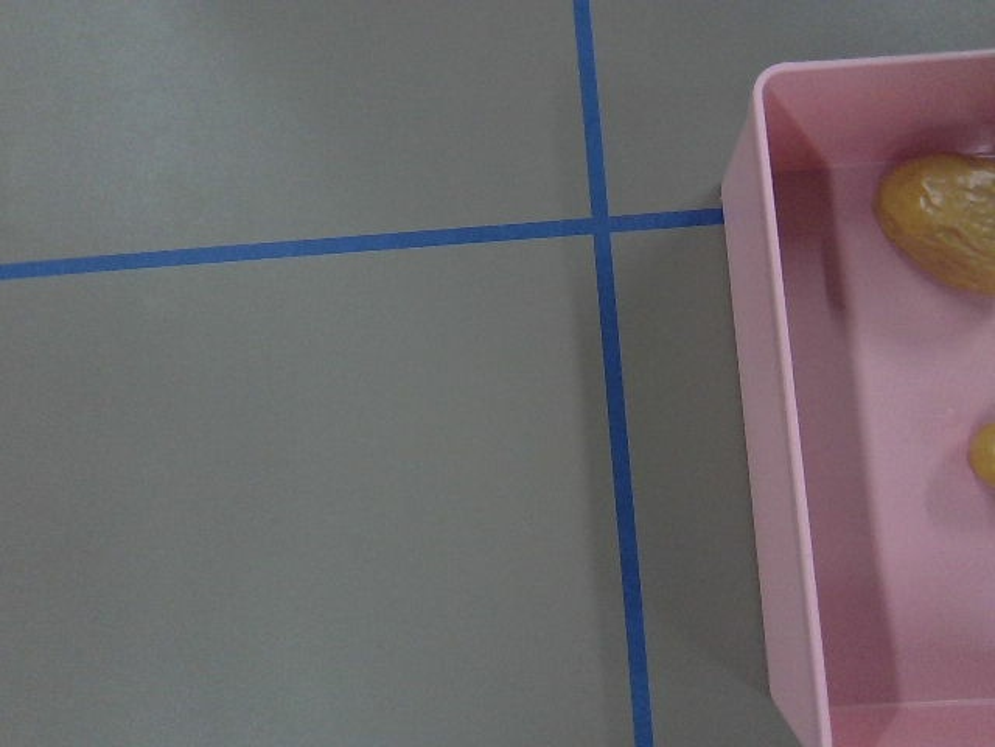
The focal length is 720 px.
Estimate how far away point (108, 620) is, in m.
0.407
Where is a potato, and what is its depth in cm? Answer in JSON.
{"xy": [939, 217], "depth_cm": 36.4}
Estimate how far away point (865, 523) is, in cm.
38.7
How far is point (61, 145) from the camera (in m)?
0.440
